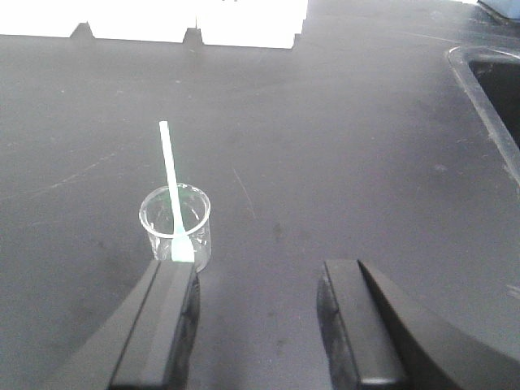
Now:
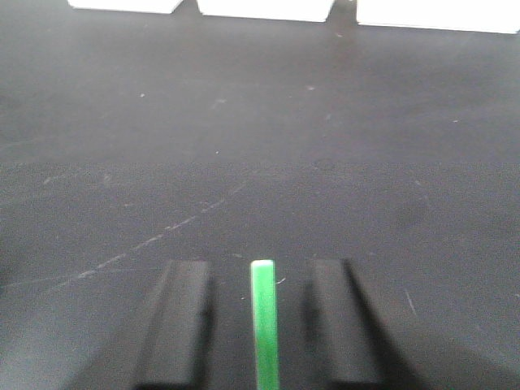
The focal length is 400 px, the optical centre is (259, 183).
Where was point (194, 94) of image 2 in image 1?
[100, 88]
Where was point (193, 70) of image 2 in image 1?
[96, 74]
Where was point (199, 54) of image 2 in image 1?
[98, 63]
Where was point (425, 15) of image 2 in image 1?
[240, 37]
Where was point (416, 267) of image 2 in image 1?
[237, 159]
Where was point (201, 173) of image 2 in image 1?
[115, 130]
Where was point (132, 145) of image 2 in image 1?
[63, 119]
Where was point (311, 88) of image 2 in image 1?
[177, 81]
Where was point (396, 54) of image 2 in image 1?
[227, 61]
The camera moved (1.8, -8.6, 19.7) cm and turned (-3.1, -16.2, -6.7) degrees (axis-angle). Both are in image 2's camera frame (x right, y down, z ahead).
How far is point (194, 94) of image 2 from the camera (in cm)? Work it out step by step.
Match in image 1: (100, 88)
Lens distortion: small
Without the rotation = (100, 88) rotated by (3.1, 16.2, 6.7) degrees = (232, 61)
Parallax in x = 232 - 194 = 38 px
Pixels from centre = 232 - 259 = -27 px
Depth = (focal length × move right - pixels from centre × move ahead) / parallax = (400 × 1.8 - (-27) × 19.7) / 38 = (720 - (-531.9)) / 38 = 1251.9 / 38 = 32.9 cm
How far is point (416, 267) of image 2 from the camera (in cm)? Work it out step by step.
Match in image 1: (237, 159)
Lens distortion: small
Without the rotation = (237, 159) rotated by (3.1, 16.2, 6.7) degrees = (356, 140)
Parallax in y = 140 - 267 = -127 px
Pixels from centre = 140 - 183 = -43 px
Depth = (focal length × move down - pixels from centre × move ahead) / parallax = (400 × (-8.6) - (-43) × 19.7) / (-127) = (-3440 - (-847.1)) / (-127) = -2592.9 / (-127) = 20.4 cm
